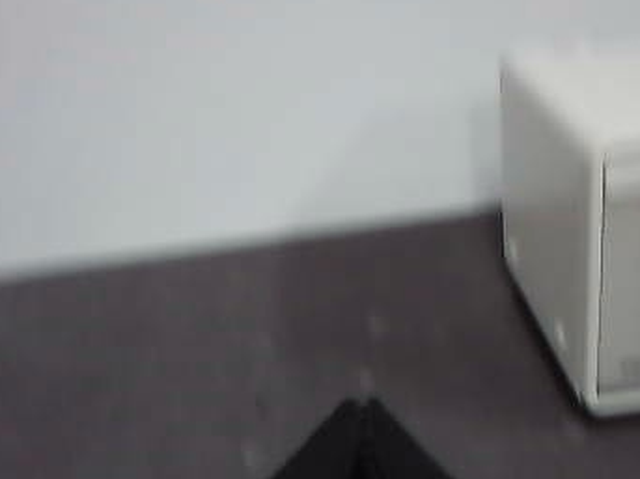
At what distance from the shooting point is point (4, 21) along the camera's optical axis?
2.467 feet

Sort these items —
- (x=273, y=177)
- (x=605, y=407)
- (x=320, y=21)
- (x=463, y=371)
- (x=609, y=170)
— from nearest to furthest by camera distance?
1. (x=609, y=170)
2. (x=605, y=407)
3. (x=463, y=371)
4. (x=320, y=21)
5. (x=273, y=177)

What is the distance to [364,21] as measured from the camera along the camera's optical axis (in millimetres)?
768

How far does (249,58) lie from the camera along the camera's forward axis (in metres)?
0.777

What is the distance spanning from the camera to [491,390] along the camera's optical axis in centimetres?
58.0

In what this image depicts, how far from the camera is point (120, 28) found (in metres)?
0.760

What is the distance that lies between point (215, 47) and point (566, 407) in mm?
441

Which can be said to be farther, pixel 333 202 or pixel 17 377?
pixel 333 202

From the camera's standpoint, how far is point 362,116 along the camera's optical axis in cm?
80.8

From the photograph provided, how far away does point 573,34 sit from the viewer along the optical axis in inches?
30.85

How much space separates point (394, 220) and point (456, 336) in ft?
0.730

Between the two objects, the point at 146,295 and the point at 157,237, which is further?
the point at 157,237

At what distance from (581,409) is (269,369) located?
0.752 feet

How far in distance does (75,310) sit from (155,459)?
24.3 cm

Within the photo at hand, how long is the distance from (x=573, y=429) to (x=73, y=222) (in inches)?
20.52

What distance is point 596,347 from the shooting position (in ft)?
1.596

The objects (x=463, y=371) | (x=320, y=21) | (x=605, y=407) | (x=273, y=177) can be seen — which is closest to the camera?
(x=605, y=407)

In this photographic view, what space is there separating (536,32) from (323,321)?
338 mm

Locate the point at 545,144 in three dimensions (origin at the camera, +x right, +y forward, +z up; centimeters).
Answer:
(13.7, 50.9, 5.8)

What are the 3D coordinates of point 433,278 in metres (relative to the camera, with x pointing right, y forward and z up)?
(0.099, 0.729, -0.034)

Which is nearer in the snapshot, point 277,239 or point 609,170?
point 609,170

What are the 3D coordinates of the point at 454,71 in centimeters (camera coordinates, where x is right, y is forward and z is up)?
(12.6, 79.3, 15.8)

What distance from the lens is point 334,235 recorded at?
832 millimetres
